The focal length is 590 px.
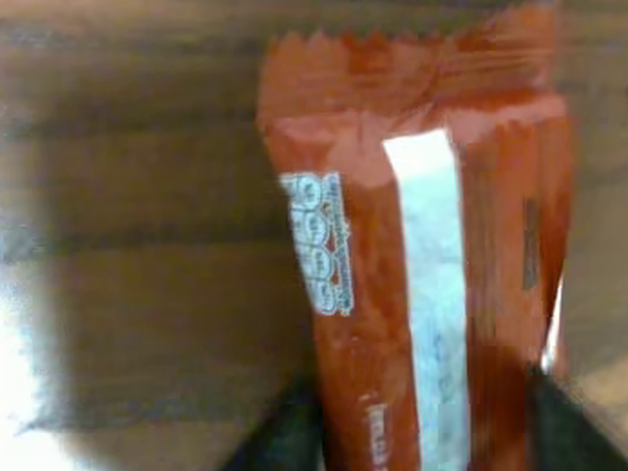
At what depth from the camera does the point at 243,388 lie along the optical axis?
0.099 metres

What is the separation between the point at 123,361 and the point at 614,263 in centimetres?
9.0

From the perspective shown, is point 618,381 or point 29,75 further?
point 618,381

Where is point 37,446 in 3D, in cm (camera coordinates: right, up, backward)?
(-4.0, -3.1, -9.4)

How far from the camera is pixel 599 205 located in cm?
10.6

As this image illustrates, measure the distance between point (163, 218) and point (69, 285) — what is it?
1.6 cm

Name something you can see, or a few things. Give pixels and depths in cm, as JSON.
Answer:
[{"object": "snack bar", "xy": [418, 245], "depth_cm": 7.6}]

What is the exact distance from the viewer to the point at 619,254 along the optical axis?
110 millimetres

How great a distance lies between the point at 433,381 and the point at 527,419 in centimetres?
1.5

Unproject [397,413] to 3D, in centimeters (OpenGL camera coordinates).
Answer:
(1.1, -2.4, -8.0)

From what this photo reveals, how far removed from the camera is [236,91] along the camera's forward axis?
88 mm

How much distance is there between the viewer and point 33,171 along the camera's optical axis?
86 mm

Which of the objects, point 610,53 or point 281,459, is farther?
point 610,53

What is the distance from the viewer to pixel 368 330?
7.7 centimetres

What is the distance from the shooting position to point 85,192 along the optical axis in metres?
0.087

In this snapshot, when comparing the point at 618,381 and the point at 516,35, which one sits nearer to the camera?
the point at 516,35

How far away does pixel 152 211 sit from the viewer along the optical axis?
0.090m

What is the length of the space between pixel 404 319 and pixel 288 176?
24mm
